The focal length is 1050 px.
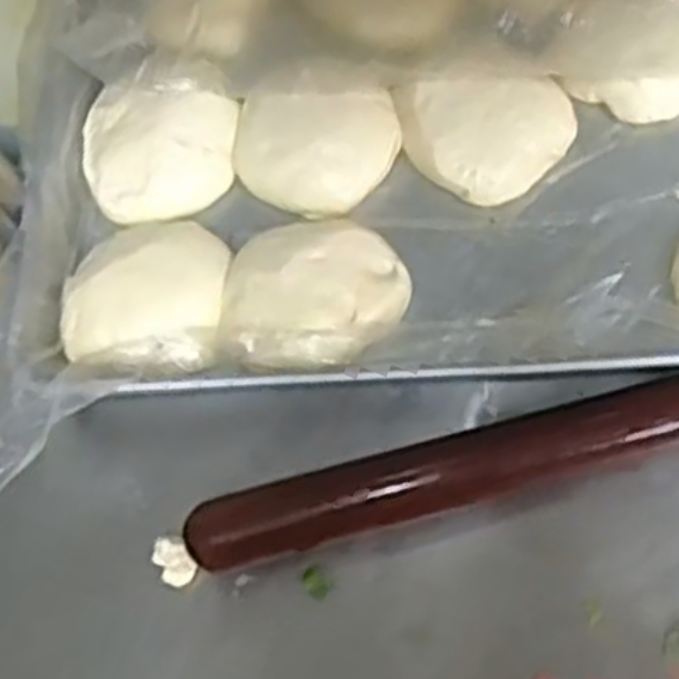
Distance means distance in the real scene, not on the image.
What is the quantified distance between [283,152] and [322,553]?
25.2cm

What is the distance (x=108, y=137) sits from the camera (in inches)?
27.05

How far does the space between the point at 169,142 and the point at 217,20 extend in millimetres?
92

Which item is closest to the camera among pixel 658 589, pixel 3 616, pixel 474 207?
pixel 658 589

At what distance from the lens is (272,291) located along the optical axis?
60.9 cm

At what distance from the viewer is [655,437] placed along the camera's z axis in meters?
0.56

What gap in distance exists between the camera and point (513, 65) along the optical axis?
67.0 centimetres

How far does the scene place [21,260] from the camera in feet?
2.08

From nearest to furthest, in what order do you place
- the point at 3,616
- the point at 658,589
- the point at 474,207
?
the point at 658,589
the point at 3,616
the point at 474,207

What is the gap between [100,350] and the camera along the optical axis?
2.013ft

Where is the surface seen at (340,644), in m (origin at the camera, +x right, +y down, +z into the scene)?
(0.002, 0.163, 0.565)

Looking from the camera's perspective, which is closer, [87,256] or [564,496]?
[564,496]

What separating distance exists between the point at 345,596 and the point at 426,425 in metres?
0.11

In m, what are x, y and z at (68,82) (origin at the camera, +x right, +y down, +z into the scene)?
(-0.174, -0.167, 0.705)

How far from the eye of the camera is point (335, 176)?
2.186 ft

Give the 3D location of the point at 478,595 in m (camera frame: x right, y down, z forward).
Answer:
(0.076, 0.139, 0.564)

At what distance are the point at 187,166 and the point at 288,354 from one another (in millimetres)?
158

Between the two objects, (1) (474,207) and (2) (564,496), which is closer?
(2) (564,496)

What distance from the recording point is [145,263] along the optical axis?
637 mm

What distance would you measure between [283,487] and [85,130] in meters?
0.28

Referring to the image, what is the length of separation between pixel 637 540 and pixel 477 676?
11.2 centimetres

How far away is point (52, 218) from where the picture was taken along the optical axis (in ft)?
2.14

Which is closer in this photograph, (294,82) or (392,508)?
(392,508)
